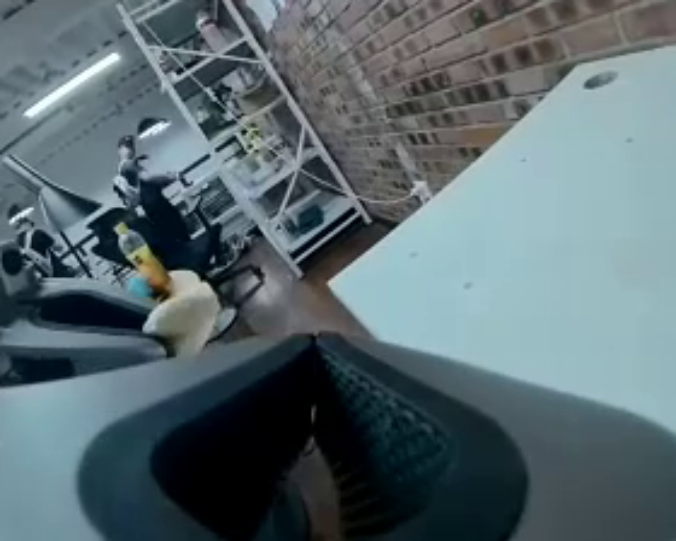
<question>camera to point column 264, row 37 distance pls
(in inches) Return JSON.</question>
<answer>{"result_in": 68.5}</answer>
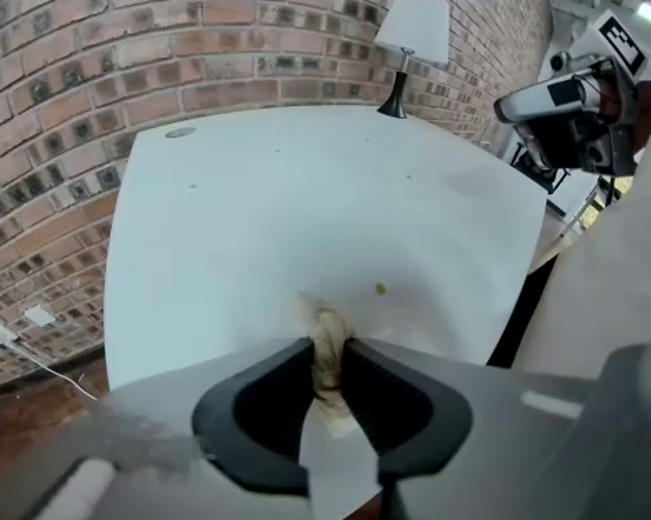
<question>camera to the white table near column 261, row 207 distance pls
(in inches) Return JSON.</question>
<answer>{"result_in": 7.4}</answer>
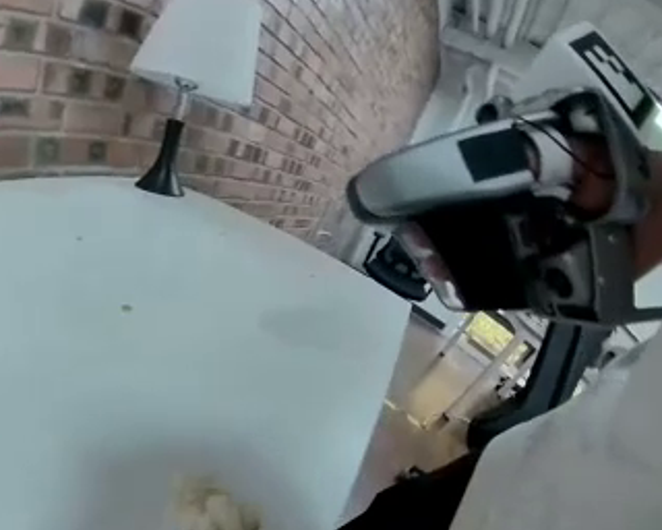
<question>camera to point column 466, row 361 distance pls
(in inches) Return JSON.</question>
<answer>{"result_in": 135.4}</answer>
